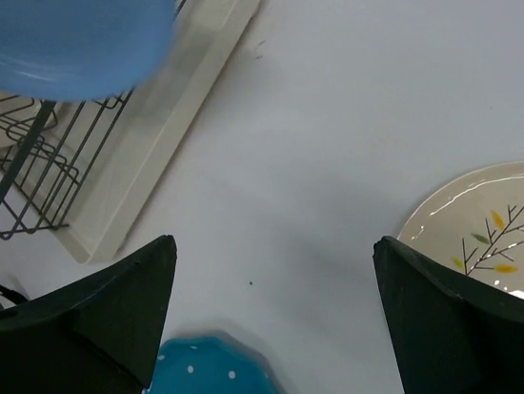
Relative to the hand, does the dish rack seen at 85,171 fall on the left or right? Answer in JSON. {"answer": "left"}
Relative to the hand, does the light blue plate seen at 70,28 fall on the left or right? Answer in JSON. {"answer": "left"}
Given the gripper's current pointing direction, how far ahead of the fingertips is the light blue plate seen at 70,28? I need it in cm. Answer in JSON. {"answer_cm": 17.6}
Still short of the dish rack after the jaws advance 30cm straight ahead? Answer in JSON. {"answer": false}
